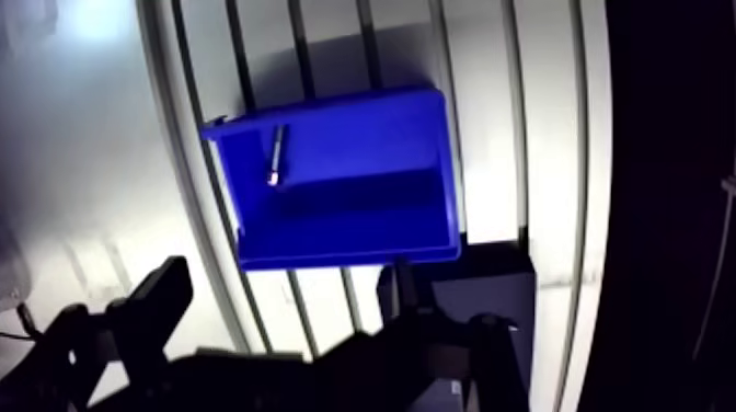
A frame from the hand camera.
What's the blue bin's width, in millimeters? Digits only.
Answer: 104
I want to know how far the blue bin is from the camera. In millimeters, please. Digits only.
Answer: 314
